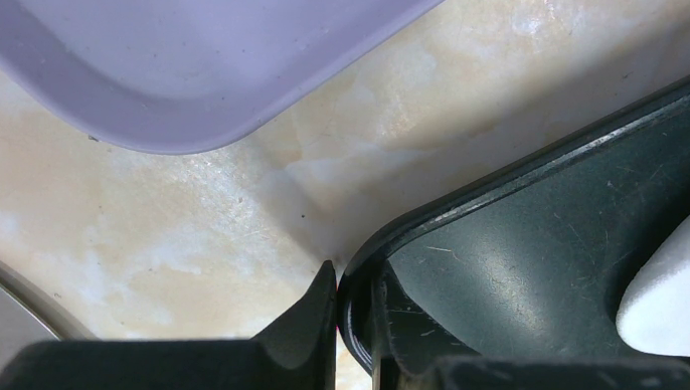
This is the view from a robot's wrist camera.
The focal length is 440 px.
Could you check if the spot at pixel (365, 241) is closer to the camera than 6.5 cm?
No
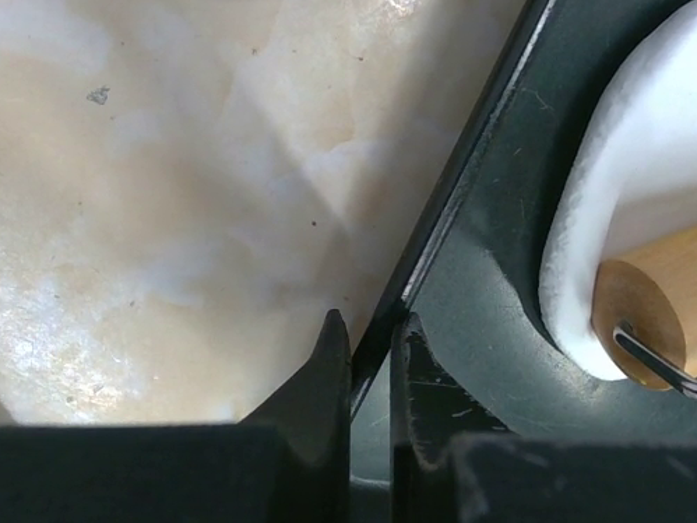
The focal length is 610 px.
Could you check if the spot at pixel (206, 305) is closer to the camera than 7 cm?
No
